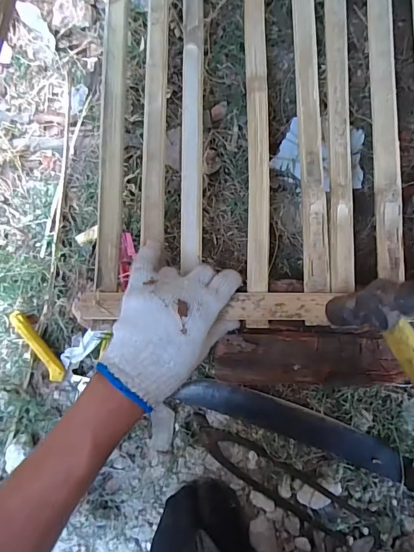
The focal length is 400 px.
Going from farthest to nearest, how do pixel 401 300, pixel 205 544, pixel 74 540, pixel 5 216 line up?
pixel 5 216 → pixel 74 540 → pixel 205 544 → pixel 401 300

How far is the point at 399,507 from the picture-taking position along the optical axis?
447mm

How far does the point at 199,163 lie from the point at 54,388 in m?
0.319

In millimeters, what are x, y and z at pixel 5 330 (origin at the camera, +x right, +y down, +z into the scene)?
(-252, 67, 518)

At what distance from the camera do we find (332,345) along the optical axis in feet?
1.392

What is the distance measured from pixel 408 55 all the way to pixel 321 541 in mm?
555

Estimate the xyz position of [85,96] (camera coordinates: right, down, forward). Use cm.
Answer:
(-15.8, -23.4, 53.0)

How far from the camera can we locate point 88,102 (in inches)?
20.83

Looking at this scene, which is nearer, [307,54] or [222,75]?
[307,54]

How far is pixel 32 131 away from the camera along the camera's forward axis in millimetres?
544

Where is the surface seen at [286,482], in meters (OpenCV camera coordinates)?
(0.090, 0.233, 0.455)

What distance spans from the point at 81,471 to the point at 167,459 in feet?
0.513

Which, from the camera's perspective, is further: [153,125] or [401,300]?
[153,125]

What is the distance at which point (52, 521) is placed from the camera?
326 millimetres

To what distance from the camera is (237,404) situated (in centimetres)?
46.7

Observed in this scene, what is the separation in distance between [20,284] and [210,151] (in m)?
0.290

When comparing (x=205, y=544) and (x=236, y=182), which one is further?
(x=236, y=182)

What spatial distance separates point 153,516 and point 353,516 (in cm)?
22.8

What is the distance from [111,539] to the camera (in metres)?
0.476

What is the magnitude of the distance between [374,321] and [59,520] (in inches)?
11.83

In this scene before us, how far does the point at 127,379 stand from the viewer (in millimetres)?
351

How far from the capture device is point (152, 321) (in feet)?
1.195

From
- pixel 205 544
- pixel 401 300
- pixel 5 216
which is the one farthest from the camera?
pixel 5 216
